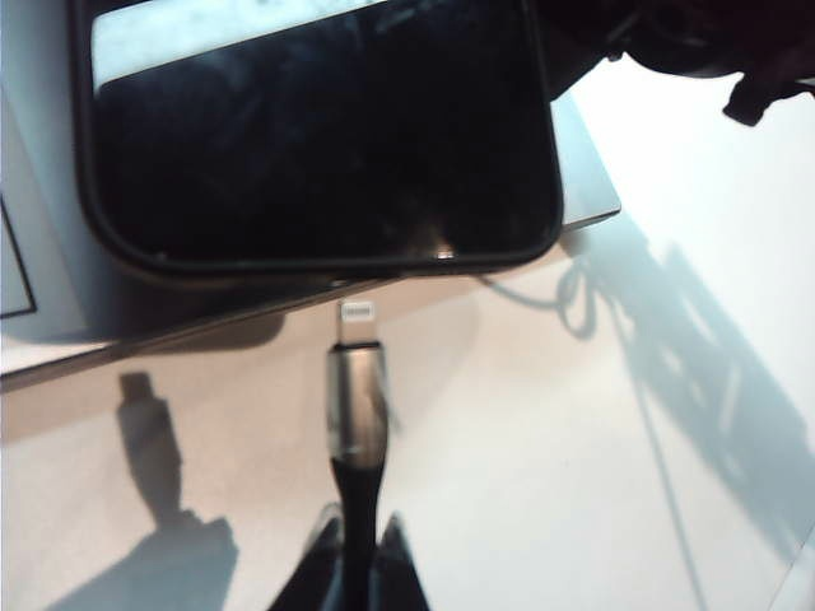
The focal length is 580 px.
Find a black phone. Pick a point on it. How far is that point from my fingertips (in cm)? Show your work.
Where the fingertips would meet: at (361, 538), depth ≈ 9.5 cm
Black phone: at (349, 139), depth ≈ 9.3 cm
Forward = object depth − fingertip depth = 9.3 − 9.5 = -0.2 cm
Right of the fingertips ≈ -0.2 cm
Down from the fingertips ≈ -6.5 cm
Total distance = √(forward² + right² + down²) = √((-0.2)² + (-0.2)² + (-6.5)²) = 6.5 cm
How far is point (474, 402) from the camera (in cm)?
20.1
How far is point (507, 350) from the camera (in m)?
0.220
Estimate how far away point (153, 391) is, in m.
0.141
